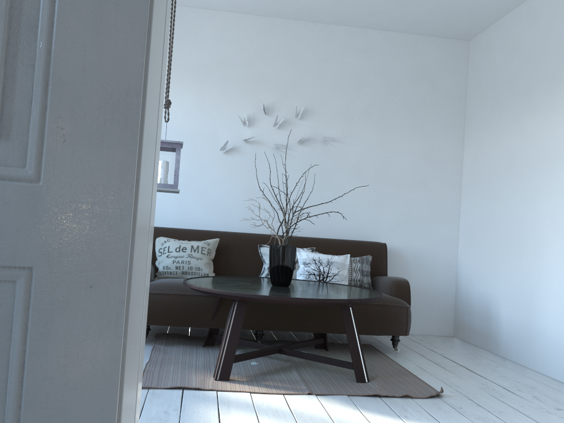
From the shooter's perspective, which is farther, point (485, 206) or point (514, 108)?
point (485, 206)

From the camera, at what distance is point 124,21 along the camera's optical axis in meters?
0.77

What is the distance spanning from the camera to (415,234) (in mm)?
5088

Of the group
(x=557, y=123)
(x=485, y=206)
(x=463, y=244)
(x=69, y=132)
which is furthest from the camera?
(x=463, y=244)

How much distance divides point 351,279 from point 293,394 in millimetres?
1741

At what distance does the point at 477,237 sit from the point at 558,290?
1.16 meters

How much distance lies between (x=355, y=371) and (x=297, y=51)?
3.00 meters

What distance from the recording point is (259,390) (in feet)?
9.49

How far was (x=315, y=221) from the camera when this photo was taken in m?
4.95

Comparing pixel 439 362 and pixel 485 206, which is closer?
pixel 439 362

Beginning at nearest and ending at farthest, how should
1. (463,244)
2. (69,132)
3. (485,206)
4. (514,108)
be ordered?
(69,132)
(514,108)
(485,206)
(463,244)

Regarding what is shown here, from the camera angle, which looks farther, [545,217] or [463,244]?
[463,244]

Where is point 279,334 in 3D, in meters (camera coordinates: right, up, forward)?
(-0.02, -1.04, 4.57)

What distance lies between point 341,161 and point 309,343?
6.06ft

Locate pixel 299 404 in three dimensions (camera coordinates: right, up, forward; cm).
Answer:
(9, -96, 271)

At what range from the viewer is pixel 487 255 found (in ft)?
15.2

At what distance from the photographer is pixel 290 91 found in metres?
4.96

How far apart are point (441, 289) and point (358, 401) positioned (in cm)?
253

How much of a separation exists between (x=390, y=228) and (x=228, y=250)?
5.05 feet

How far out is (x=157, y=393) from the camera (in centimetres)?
274

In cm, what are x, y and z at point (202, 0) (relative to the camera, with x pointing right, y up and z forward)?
(-69, 182, 471)

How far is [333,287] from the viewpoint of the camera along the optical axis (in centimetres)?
381

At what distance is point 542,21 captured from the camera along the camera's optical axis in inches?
161
